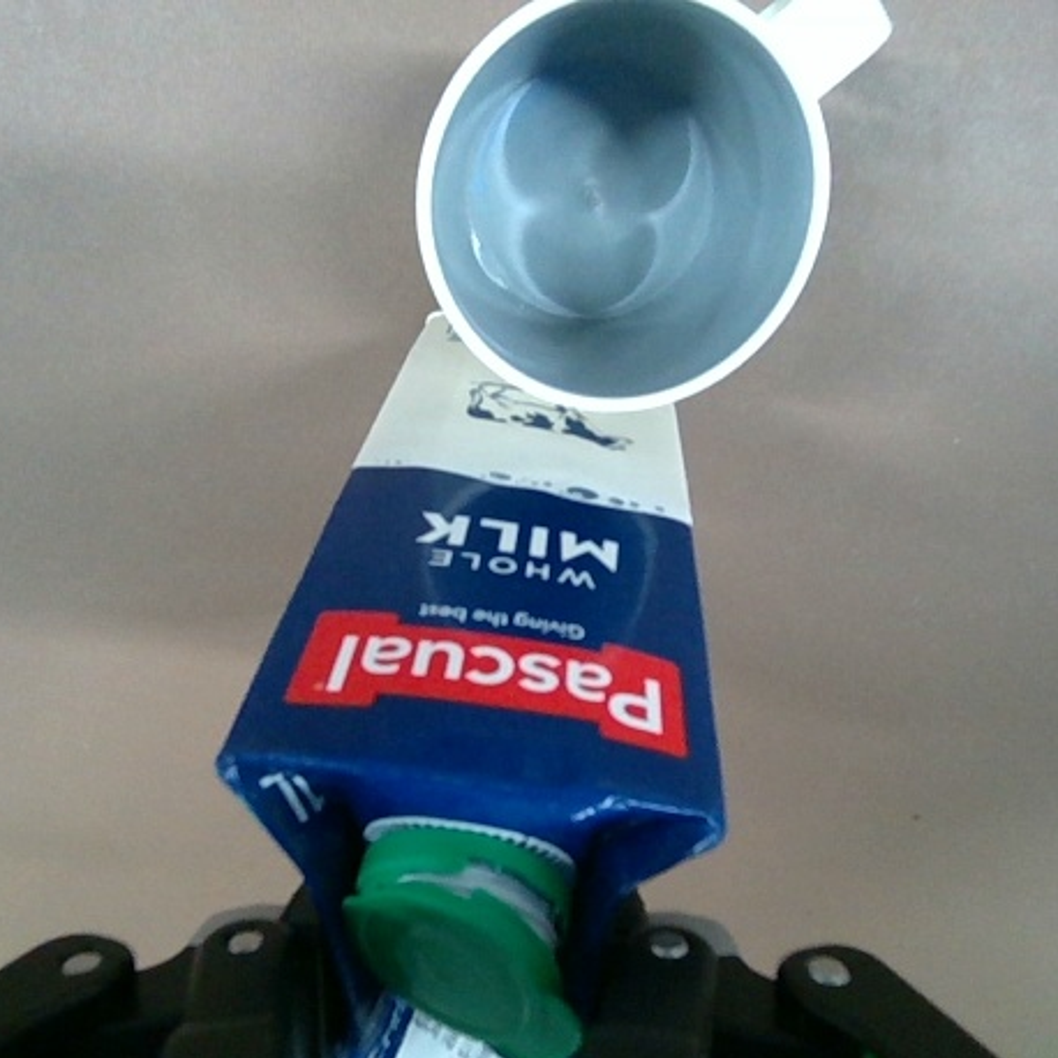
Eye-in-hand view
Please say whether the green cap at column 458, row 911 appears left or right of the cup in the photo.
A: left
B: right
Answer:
A: left
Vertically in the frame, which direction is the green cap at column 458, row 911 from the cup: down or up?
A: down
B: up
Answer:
A: down
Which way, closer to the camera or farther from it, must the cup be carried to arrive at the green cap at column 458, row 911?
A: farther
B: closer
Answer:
B: closer
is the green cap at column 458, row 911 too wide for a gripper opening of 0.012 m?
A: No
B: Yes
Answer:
B: Yes
